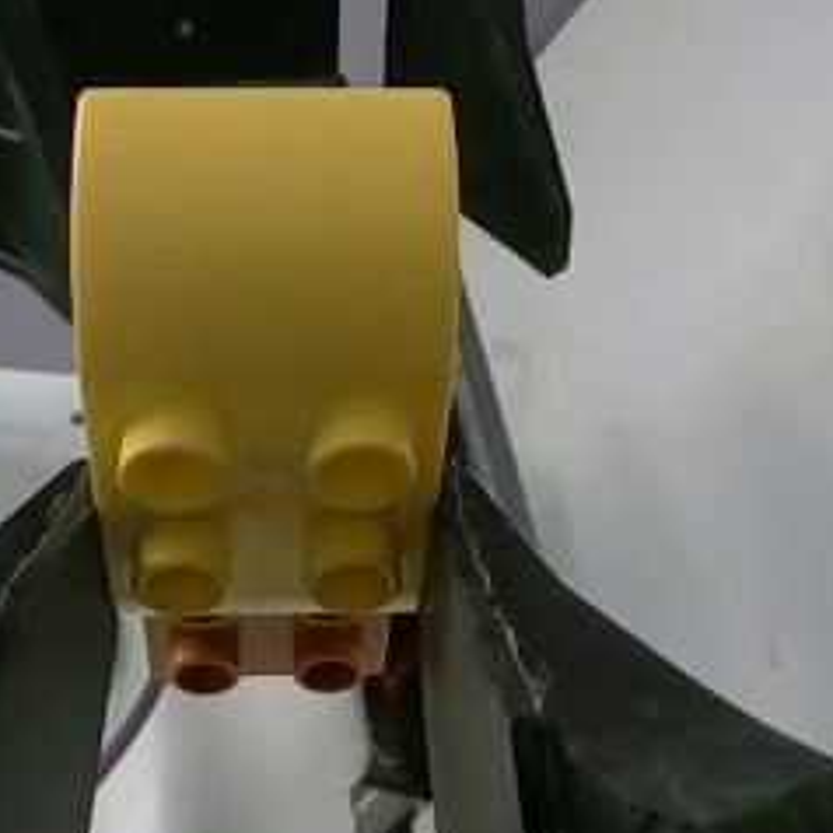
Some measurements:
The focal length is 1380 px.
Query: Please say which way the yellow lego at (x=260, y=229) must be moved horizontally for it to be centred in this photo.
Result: Right
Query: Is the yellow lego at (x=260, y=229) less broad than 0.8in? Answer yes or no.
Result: No
